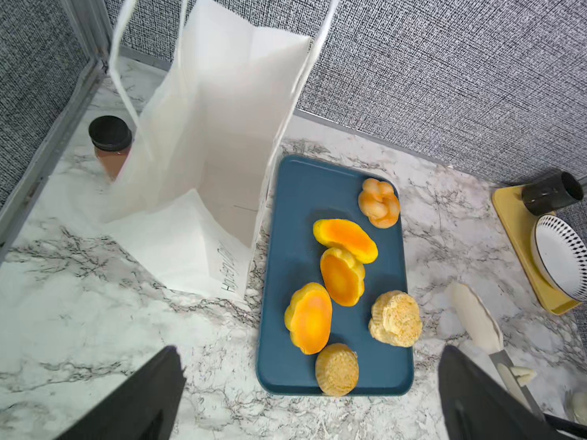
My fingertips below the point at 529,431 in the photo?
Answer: no
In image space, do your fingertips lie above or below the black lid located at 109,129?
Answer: below
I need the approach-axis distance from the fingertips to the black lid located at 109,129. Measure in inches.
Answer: 10.8 in
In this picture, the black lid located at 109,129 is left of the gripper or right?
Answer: left
